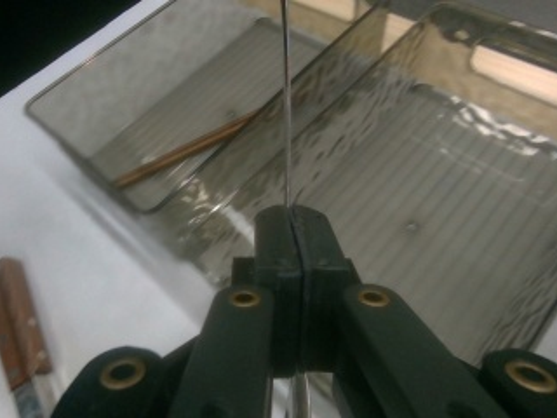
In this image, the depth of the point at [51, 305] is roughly 26.6 cm.
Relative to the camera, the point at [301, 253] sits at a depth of 8.5 cm.
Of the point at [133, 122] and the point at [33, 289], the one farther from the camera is the point at [133, 122].
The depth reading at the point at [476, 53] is 29.1 cm.
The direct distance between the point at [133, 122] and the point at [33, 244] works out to 13.9 cm.
